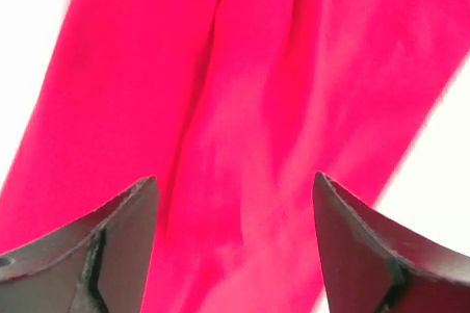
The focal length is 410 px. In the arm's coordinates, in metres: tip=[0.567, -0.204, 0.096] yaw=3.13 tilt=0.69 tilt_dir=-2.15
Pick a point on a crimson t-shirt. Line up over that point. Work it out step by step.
Crimson t-shirt: pixel (253, 69)
Going straight down, the gripper lands at: (177, 128)
Error right in the image ~ 0.044 m
Error up in the image ~ 0.029 m
Image right, in the arm's axes = (cos(yaw), sin(yaw)) = (cos(3.13), sin(3.13)) = (-1.000, 0.012)
Image up, in the arm's axes = (-sin(yaw), cos(yaw)) = (-0.012, -1.000)
Move = error right * image right + error up * image up = 0.044 * (-1.000, 0.012) + 0.029 * (-0.012, -1.000) = (-0.044, -0.028) m
Target = tip + move = (0.567, -0.204) + (-0.044, -0.028) = (0.523, -0.232) m
Length of the move = sqrt((-0.044)**2 + (-0.028)**2) = 0.052 m
Already lined up (within 0.02 m)? 0.052 >= 0.02, so no
